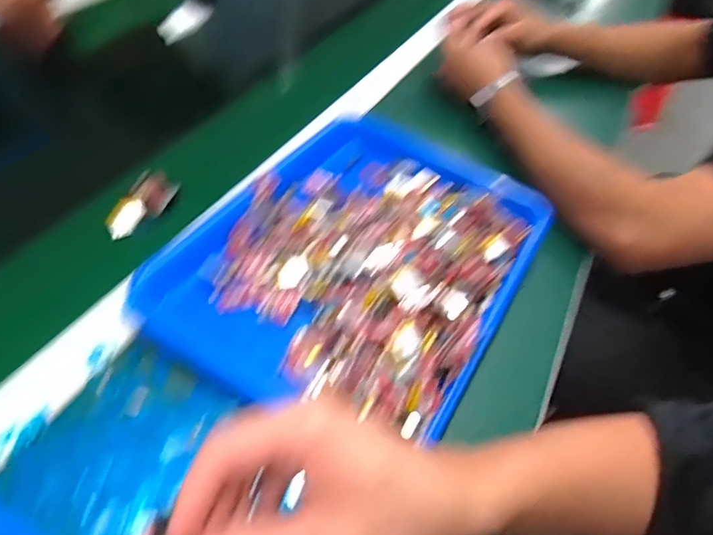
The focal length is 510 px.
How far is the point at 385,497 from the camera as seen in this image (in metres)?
0.213

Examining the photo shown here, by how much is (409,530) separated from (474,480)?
0.048 meters

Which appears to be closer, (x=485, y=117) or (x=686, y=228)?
(x=686, y=228)

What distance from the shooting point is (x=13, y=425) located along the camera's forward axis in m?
0.328

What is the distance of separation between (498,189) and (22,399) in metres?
0.444

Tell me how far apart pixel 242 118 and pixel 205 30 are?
0.290 metres

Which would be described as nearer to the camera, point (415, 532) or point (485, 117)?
point (415, 532)

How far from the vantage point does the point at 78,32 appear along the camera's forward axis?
1.037m

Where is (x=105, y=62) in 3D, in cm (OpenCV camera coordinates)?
(-53.2, -43.4, 108.8)

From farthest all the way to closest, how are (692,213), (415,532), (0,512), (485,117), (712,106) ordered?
1. (712,106)
2. (485,117)
3. (692,213)
4. (0,512)
5. (415,532)

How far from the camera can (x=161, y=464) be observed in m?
0.326

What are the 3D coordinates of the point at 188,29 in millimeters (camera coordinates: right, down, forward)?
(-355, -502, 1086)

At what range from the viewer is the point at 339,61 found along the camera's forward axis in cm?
87.1

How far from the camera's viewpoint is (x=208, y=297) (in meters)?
0.403

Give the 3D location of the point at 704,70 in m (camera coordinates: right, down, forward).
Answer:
(0.499, -0.283, 0.735)

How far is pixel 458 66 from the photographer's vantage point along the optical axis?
0.663m

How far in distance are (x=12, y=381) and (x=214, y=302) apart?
14.6 centimetres

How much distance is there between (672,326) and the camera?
2.315ft

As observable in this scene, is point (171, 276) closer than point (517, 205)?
Yes

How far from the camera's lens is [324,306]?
0.392 metres

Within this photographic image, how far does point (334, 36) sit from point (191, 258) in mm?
649

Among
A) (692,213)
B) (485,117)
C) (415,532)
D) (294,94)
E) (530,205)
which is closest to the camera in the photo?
(415,532)

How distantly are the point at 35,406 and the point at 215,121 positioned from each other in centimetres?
70.4
